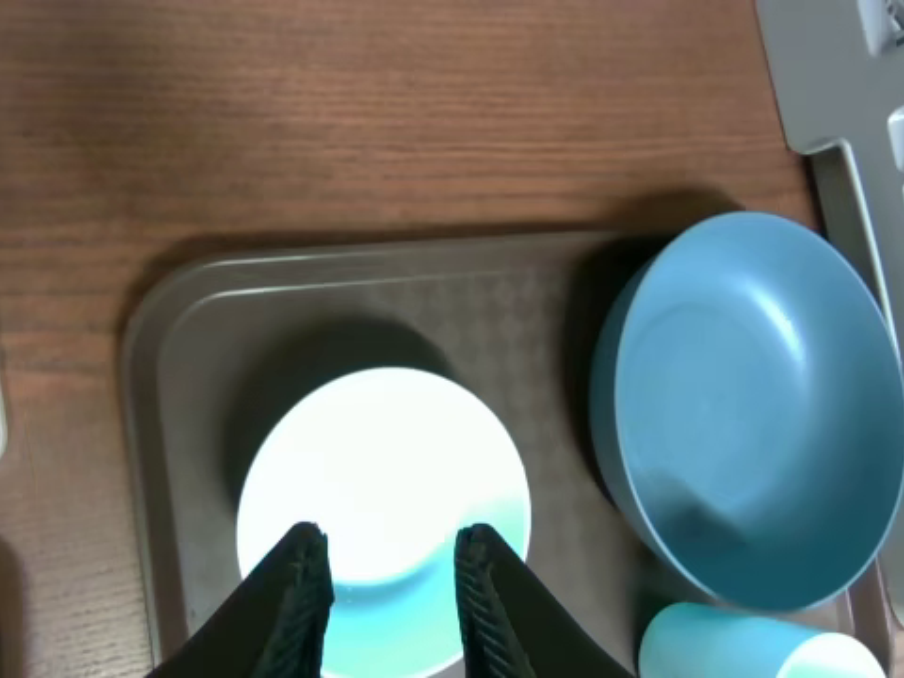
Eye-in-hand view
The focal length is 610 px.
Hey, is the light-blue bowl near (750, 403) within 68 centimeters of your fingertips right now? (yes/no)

Yes

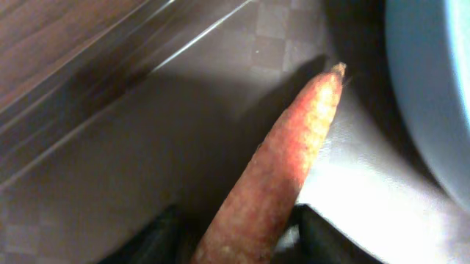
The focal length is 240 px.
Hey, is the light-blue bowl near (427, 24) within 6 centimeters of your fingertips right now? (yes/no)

No

